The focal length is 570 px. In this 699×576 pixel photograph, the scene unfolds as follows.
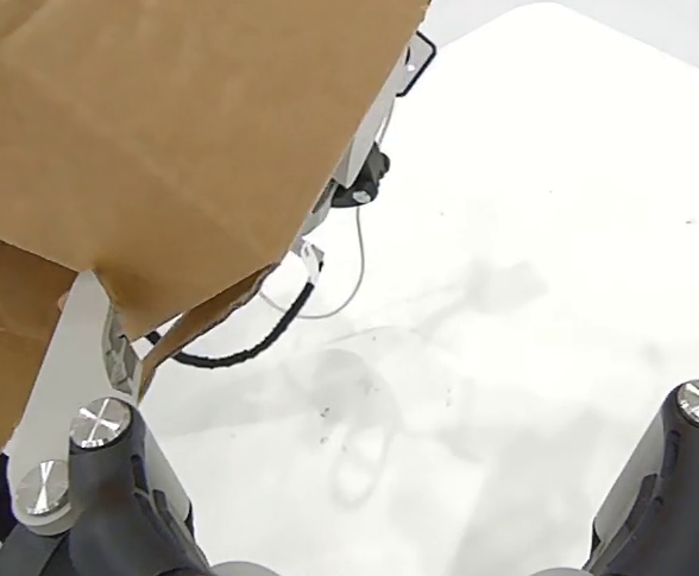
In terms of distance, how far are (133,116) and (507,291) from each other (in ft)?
1.149

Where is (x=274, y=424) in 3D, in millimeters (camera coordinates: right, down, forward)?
(-62, 102, 443)

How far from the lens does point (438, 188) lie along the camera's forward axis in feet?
1.705

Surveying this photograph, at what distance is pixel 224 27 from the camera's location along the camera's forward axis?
4.48 inches

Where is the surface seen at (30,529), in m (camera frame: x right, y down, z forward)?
(-0.047, 0.035, 0.092)

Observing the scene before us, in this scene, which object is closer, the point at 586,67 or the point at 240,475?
the point at 240,475

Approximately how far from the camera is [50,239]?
125mm

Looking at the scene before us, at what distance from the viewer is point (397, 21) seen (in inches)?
5.31

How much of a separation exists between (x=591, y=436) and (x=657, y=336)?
0.080m

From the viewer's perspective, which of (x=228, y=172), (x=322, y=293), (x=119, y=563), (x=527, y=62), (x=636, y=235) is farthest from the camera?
(x=527, y=62)

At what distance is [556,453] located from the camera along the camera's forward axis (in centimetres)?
34.2

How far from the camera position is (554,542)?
315 mm

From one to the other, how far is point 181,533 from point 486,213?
1.393 ft

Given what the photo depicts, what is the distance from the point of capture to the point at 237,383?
18.97 inches

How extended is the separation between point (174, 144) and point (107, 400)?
0.159 feet

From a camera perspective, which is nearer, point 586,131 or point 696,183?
point 696,183

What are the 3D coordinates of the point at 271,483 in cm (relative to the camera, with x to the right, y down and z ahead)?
(-5.8, 13.5, 41.3)

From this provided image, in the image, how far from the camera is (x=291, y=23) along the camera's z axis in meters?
0.121

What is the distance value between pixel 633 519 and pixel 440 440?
1.042 feet

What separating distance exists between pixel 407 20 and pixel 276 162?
5.1 cm

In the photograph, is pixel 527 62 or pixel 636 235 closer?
pixel 636 235

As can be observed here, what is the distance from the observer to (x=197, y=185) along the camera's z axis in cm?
11.7

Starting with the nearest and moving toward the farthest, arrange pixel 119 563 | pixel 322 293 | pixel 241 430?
pixel 119 563 < pixel 241 430 < pixel 322 293
